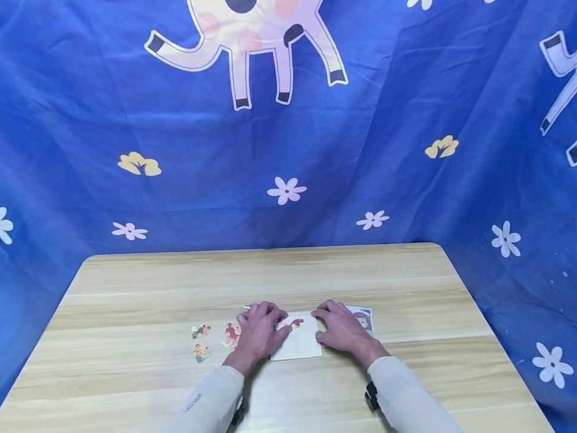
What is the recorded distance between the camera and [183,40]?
375 millimetres

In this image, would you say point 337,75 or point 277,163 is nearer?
point 337,75

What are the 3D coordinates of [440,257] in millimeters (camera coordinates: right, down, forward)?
(442, 131, 814)

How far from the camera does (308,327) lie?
0.645 meters

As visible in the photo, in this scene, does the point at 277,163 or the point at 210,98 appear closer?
the point at 210,98

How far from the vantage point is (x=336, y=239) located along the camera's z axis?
2.663 ft

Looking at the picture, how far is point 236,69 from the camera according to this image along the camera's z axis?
1.350ft

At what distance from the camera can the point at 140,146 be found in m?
0.495

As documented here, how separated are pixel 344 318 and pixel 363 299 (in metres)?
0.142

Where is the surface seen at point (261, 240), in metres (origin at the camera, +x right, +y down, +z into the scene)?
(-0.074, 0.072, 0.779)

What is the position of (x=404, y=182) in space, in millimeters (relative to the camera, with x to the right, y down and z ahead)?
(275, -89, 667)

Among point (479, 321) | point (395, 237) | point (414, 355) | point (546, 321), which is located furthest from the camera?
point (395, 237)

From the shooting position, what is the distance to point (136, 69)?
0.395 metres

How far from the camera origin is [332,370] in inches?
23.20

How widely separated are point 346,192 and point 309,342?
0.383 meters

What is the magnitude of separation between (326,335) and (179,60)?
58.2 cm

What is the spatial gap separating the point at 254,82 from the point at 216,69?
6.0 centimetres

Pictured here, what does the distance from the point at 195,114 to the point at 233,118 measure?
0.060m

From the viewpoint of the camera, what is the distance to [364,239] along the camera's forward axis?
81.3 centimetres

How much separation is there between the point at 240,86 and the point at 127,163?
260 millimetres

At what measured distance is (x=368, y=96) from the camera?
1.558 ft

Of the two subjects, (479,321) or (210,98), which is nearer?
(210,98)

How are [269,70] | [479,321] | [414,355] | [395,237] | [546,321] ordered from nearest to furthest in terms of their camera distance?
[269,70] → [546,321] → [414,355] → [479,321] → [395,237]
